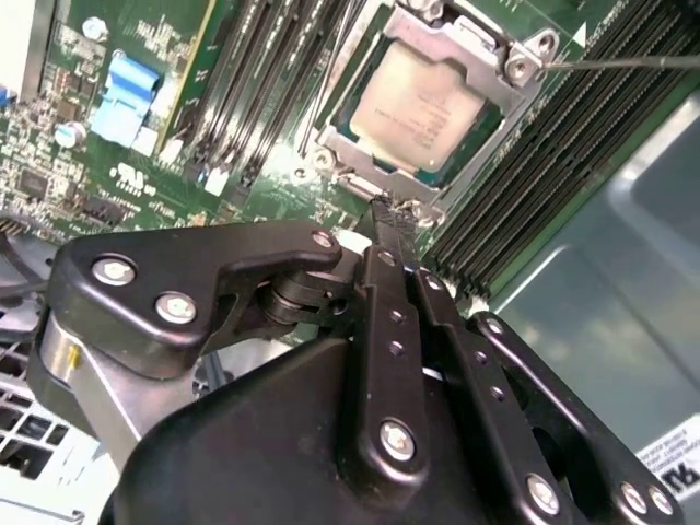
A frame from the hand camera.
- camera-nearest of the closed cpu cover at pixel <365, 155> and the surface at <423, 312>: the surface at <423, 312>
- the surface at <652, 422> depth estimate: 132 millimetres
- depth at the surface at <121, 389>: 65 millimetres
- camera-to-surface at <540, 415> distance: 102 millimetres
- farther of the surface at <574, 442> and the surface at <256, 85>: the surface at <256, 85>
